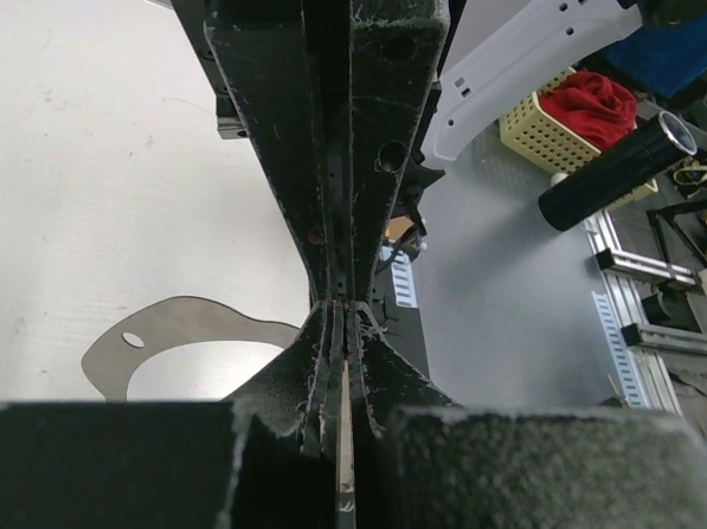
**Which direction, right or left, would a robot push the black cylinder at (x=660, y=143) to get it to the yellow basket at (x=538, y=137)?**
left

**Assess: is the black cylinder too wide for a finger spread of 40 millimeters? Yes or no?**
yes

